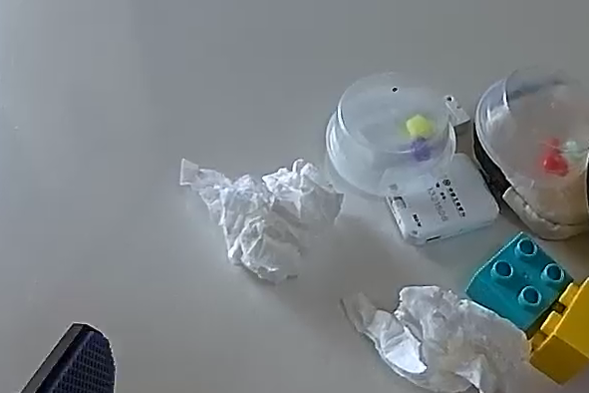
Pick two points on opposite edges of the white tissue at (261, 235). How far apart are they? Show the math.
Real size ≈ 4.0 cm
Edges: (261, 177), (261, 277)
Size in pixels = 277 − 177 = 100 px
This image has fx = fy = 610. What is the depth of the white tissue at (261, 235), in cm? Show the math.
Depth = focal length × real size ÷ size in pixels = 610 × 4.0 ÷ 100 = 24.4 cm
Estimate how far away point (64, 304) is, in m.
0.231
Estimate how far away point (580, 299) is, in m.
0.226
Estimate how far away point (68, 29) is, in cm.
32.9
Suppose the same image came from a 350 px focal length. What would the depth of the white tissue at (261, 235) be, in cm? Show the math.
Depth = focal length × real size ÷ size in pixels = 350 × 4.0 ÷ 100 = 14.0 cm
